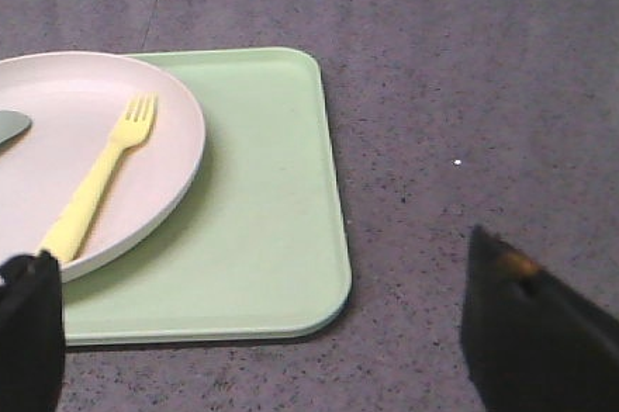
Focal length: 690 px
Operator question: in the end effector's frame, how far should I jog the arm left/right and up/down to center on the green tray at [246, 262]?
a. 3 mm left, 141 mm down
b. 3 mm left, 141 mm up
a. 3 mm left, 141 mm down

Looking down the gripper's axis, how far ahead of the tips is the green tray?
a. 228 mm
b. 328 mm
a. 228 mm

